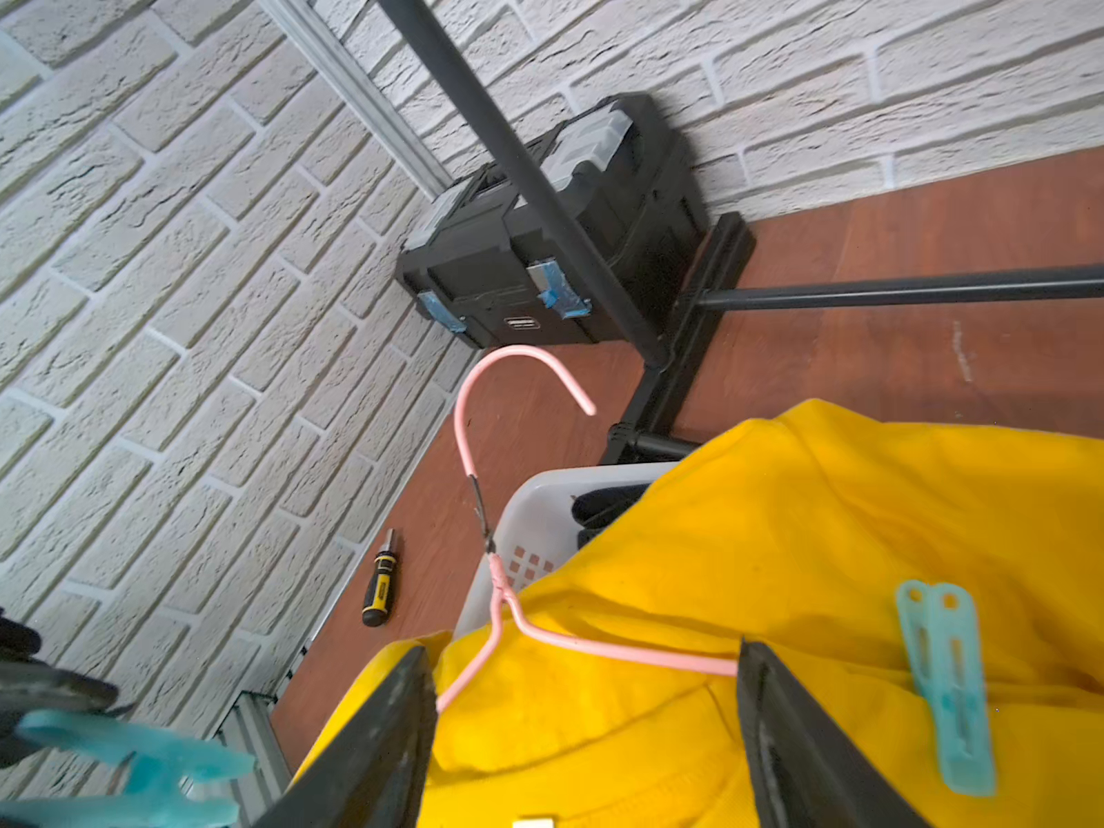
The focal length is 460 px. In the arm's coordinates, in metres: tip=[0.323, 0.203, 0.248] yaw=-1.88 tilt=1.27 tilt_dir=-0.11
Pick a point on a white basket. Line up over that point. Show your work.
White basket: at (532, 539)
Where the gripper would land: (744, 747)
Error right in the picture ≈ -0.152 m
Error up in the picture ≈ 0.141 m
Picture right, in the arm's axes = (cos(yaw), sin(yaw)) = (cos(-1.88), sin(-1.88)) = (-0.304, -0.953)
Picture up, in the arm's axes = (-sin(yaw), cos(yaw)) = (0.953, -0.304)
Move = error right × picture right + error up × picture up = -0.152 × (-0.304, -0.953) + 0.141 × (0.953, -0.304) = (0.181, 0.102) m
New position = tip + move = (0.323, 0.203) + (0.181, 0.102) = (0.504, 0.305) m
Length of the move = √(0.181² + 0.102²) = 0.208 m
Lined up to begin with (within 0.02 m)? 0.208 ≥ 0.02, so no
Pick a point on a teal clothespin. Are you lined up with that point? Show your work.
Teal clothespin: at (937, 610)
Where the gripper would land: (744, 747)
Error right in the picture ≈ 0.067 m
Error up in the picture ≈ 0.029 m
Picture right, in the arm's axes = (cos(yaw), sin(yaw)) = (cos(-1.88), sin(-1.88)) = (-0.304, -0.953)
Picture up, in the arm's axes = (-sin(yaw), cos(yaw)) = (0.953, -0.304)
Move = error right × picture right + error up × picture up = 0.067 × (-0.304, -0.953) + 0.029 × (0.953, -0.304) = (0.007, -0.073) m
New position = tip + move = (0.323, 0.203) + (0.007, -0.073) = (0.330, 0.130) m
Length of the move = √(0.007² + (-0.073)²) = 0.073 m
Lined up (within 0.02 m)? 0.073 ≥ 0.02, so no
